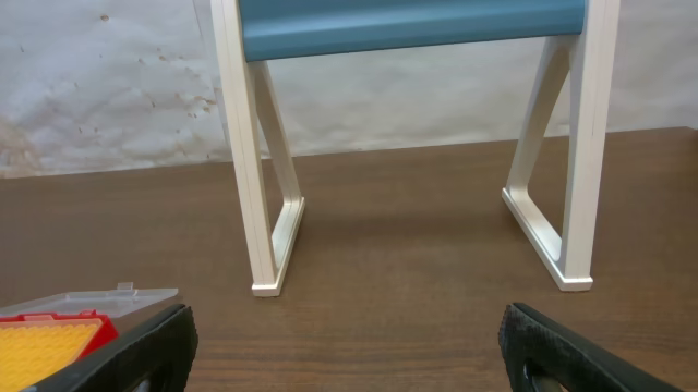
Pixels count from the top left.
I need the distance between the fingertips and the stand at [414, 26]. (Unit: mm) 240 millimeters
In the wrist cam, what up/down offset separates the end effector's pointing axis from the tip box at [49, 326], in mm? 132 millimeters down
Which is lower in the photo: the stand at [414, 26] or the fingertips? the fingertips
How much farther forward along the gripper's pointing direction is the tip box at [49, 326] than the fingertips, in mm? 107 millimeters
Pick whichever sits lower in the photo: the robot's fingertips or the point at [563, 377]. the point at [563, 377]
